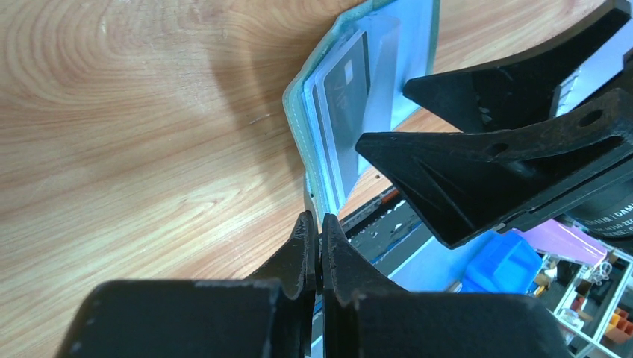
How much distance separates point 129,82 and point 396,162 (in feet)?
0.429

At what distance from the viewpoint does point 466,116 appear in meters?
0.224

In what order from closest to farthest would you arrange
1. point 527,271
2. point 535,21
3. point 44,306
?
point 44,306, point 535,21, point 527,271

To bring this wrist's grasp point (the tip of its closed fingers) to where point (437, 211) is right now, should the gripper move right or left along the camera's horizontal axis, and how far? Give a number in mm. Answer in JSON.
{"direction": "right", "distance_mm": 66}

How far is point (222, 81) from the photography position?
14.9cm

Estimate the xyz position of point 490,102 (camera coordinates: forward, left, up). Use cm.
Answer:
(20.9, -10.9, 5.2)

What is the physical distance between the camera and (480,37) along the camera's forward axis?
29.1 cm

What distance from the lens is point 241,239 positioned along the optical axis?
0.675 ft

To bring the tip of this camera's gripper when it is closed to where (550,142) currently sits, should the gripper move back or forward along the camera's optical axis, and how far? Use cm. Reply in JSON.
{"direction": "back", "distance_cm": 3.3}

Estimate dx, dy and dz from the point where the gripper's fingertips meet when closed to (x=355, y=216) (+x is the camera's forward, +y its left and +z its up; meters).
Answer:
(0.154, -0.032, -0.015)

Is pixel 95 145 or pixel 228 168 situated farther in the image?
pixel 228 168

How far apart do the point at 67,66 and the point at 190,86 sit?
43 millimetres

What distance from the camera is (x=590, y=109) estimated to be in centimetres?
11.2

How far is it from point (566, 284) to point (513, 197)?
5.381 meters

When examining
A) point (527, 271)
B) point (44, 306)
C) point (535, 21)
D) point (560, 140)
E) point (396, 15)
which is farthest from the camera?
point (527, 271)

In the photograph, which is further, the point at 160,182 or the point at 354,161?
the point at 354,161

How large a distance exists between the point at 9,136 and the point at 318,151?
117 millimetres

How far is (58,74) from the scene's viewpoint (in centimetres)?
10.9

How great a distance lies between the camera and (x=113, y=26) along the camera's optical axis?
11.3 centimetres

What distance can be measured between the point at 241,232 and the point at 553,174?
6.50 inches

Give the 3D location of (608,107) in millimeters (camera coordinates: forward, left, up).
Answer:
(105, -95, 25)

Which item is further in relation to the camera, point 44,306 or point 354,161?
point 354,161

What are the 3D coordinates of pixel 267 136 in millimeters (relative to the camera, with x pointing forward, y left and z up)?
(181, 31, 26)

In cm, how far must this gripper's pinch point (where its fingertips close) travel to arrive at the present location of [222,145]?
6.3

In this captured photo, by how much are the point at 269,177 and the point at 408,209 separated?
0.700 ft

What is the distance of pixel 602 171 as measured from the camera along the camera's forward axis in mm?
114

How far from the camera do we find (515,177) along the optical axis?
0.454 feet
